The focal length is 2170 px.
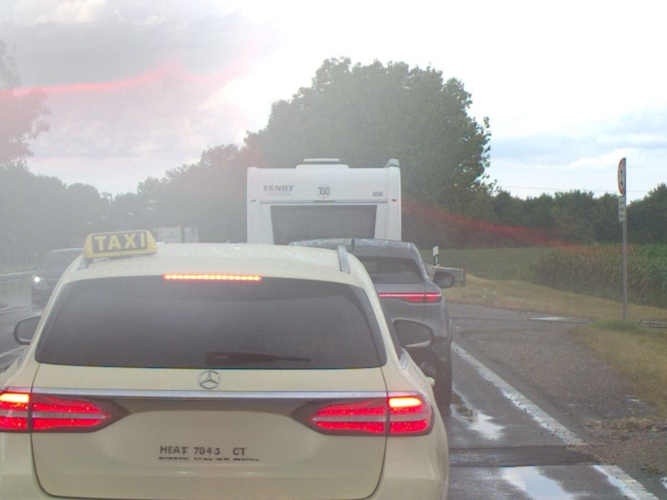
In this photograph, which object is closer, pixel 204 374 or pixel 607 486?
pixel 204 374

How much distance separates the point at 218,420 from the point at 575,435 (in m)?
9.46

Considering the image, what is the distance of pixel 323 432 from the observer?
761cm

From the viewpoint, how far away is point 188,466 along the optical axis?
24.9 feet

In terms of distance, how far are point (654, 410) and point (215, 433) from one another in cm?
1303

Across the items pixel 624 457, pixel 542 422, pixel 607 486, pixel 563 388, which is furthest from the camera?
pixel 563 388

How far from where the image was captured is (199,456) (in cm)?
759

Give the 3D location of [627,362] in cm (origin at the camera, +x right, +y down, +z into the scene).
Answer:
(381, 145, 2825)

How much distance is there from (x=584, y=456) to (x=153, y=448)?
301 inches

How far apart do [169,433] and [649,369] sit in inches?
750

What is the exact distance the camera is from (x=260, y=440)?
7610mm

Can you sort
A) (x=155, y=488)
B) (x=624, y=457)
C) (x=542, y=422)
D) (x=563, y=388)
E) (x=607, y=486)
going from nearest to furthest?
(x=155, y=488) < (x=607, y=486) < (x=624, y=457) < (x=542, y=422) < (x=563, y=388)

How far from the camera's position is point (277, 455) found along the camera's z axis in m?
7.62

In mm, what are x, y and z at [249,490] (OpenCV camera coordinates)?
(-295, 832, 7576)

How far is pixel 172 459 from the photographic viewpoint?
7.64 meters

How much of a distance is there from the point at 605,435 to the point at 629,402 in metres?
4.60

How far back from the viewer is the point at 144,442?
7585 millimetres

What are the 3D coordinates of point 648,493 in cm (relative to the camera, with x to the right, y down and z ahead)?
(189, 145, 1302)

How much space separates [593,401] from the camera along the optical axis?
21240mm

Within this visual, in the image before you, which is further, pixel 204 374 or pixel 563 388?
pixel 563 388

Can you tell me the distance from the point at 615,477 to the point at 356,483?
6344mm

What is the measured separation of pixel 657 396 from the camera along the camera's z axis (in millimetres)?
21576

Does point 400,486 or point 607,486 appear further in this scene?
point 607,486
